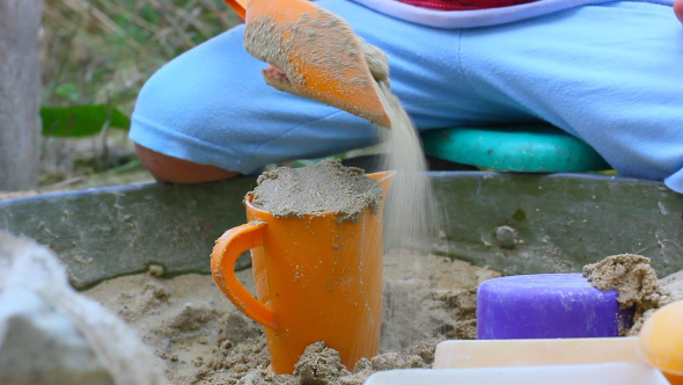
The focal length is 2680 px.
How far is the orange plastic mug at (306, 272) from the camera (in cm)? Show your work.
Opposite edges: (289, 216), (289, 374)
Real span ≈ 12.2 cm
Span in the image = 374 - 216 = 158 px
Distance = focal length · real span / span in the image = 2680 · 12.2 / 158 = 206.9 cm
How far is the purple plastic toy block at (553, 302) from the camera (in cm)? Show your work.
Opposite edges: (476, 314), (631, 311)
Real span ≈ 11.7 cm
Span in the image = √((631 - 476)² + (314 - 311)²) = 155 px
Distance = focal length · real span / span in the image = 2680 · 11.7 / 155 = 202.3 cm
